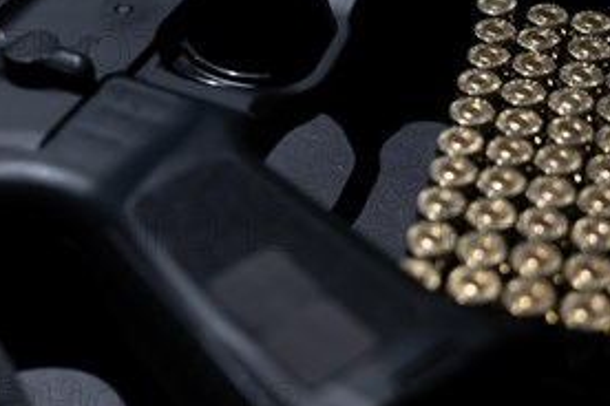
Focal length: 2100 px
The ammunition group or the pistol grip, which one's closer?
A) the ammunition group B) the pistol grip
B
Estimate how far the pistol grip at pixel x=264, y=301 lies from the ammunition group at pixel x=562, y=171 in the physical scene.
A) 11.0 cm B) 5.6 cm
A
